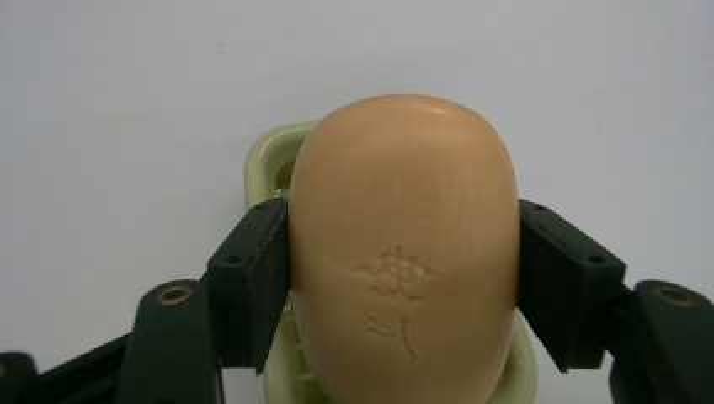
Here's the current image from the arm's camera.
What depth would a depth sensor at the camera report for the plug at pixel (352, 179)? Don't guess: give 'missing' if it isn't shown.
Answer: missing
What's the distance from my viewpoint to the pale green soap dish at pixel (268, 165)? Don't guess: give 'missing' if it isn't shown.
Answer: approximately 0.148 m
